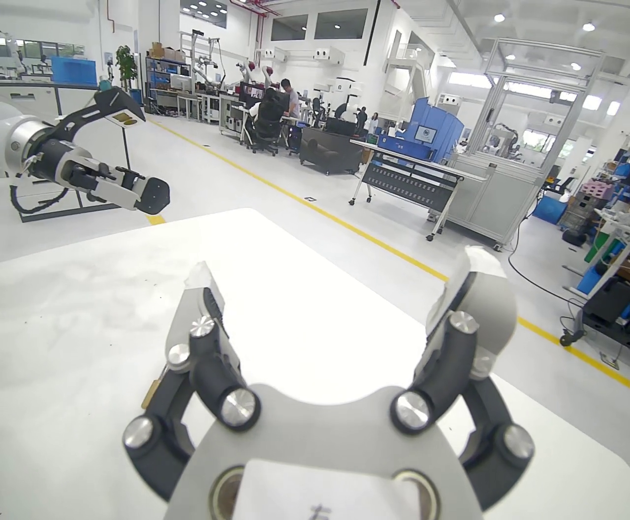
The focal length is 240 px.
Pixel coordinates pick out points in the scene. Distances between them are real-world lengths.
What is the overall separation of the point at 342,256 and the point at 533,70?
2547 mm

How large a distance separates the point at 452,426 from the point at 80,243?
29.13 inches

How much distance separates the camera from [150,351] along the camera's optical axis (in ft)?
1.05

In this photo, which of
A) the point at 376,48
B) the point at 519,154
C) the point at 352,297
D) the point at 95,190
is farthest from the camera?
the point at 376,48

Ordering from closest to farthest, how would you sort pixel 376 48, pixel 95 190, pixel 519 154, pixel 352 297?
pixel 95 190
pixel 352 297
pixel 519 154
pixel 376 48

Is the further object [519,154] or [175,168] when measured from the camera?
[175,168]

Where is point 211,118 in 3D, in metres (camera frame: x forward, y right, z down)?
(5.607, -2.424, -3.112)

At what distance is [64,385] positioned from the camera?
0.26m

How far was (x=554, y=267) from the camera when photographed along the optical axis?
7.837 feet

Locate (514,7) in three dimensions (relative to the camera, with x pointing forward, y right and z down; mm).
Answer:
(3431, 3436, -4053)

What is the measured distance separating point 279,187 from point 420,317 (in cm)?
237.1

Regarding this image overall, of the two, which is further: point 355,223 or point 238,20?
point 238,20

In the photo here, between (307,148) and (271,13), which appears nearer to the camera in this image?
(307,148)

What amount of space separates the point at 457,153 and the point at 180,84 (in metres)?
5.69

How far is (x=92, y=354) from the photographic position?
29.8cm

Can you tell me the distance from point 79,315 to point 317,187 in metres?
3.26

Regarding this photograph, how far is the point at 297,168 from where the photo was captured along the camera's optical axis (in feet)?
13.81

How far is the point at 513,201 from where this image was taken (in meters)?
2.25

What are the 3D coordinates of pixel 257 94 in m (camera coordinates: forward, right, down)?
(4.846, -1.137, -3.192)

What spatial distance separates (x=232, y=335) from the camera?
36.4 centimetres

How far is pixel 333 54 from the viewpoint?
214.20 inches

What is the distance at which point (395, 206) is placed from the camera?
325.8cm

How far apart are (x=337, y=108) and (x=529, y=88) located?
2.49 m
